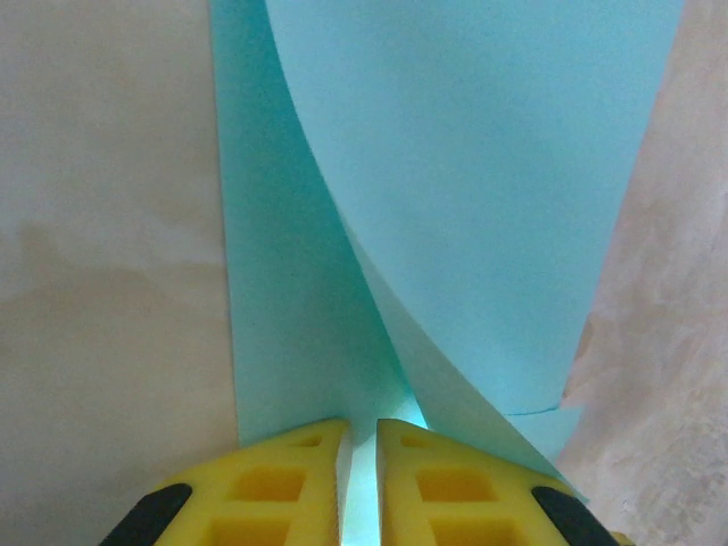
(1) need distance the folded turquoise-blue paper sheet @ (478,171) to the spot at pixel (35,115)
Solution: Roughly 2.8 inches.
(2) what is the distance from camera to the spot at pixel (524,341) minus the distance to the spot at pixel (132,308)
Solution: Roughly 2.3 inches.
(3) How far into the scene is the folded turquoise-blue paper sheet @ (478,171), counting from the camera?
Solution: Roughly 3.4 inches.
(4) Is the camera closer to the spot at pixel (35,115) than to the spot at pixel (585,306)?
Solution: Yes.
